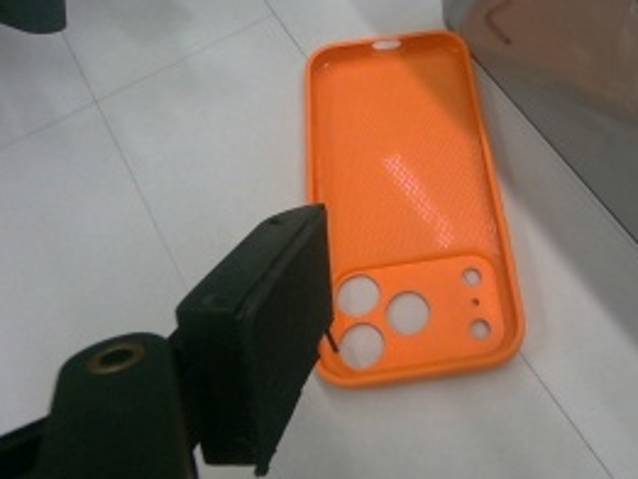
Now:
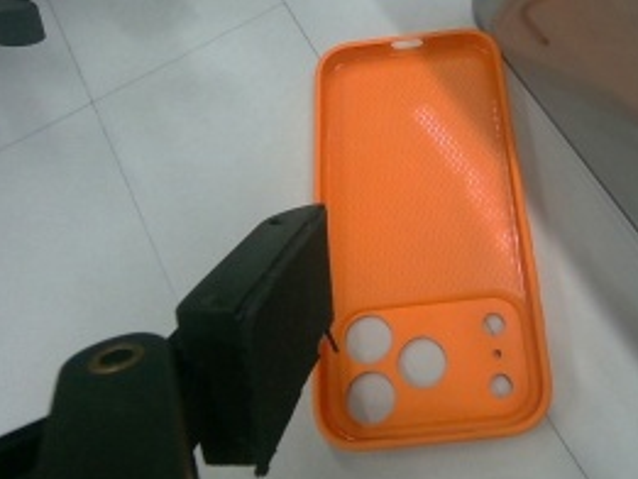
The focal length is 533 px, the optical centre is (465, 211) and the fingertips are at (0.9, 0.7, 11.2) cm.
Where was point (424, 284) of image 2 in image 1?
[407, 246]
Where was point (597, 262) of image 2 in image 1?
[561, 224]
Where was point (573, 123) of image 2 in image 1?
[535, 106]
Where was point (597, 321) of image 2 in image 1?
[563, 272]
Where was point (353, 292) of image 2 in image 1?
[343, 255]
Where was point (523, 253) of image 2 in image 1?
[496, 218]
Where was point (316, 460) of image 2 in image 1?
[312, 403]
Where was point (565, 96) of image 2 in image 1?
[527, 81]
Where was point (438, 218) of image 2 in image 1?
[419, 191]
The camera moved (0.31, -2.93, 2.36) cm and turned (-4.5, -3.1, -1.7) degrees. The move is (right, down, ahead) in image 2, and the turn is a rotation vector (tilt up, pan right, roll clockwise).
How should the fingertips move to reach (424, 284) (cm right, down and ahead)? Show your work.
Match in image 1: (407, 246)
Lens distortion: small
Without the rotation = (407, 246) rotated by (4.5, 3.1, 1.7) degrees = (436, 203)
Shift in y = 203 − 284 = -81 px
Pixels from centre = 203 − 211 = -8 px
Depth = (focal length × move down − pixels from centre × move ahead) ÷ shift = (533 × (-2.93) − (-8) × 2.36) ÷ (-81) = (-1561.69 − (-18.88)) ÷ (-81) = -1542.81 ÷ (-81) = 19.0 cm
Right of the camera = (x − centre x) × depth ÷ focal length = (424 − 465) × 19.0 ÷ 533 = -1.5 cm
Down from the camera = (y − centre y) × depth ÷ focal length = (284 − 211) × 19.0 ÷ 533 = 2.6 cm
From the fingertips = (right, down, depth) − fingertips = (-1.5, 2.6, 19.0) − (0.9, 0.7, 11.2) = (-2.4, 1.9, 7.8) cm
Between the fingers? no
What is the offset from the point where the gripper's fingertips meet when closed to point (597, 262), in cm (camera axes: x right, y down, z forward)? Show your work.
Match in image 1: (561, 224)
Lens distortion: small
Without the rotation = (561, 224) rotated by (4.5, 3.1, 1.7) degrees = (591, 185)
Shift in y = 185 − 262 = -77 px
Pixels from centre = 185 − 211 = -26 px
Depth = (focal length × move down − pixels from centre × move ahead) ÷ shift = (533 × (-2.93) − (-26) × 2.36) ÷ (-77) = (-1561.69 − (-61.36)) ÷ (-77) = -1500.33 ÷ (-77) = 19.5 cm
Right of the camera = (x − centre x) × depth ÷ focal length = (597 − 465) × 19.5 ÷ 533 = 4.8 cm
Down from the camera = (y − centre y) × depth ÷ focal length = (262 − 211) × 19.5 ÷ 533 = 1.9 cm
From the fingertips = (right, down, depth) − fingertips = (4.8, 1.9, 19.5) − (0.9, 0.7, 11.2) = (3.9, 1.2, 8.3) cm
Between the fingers? no
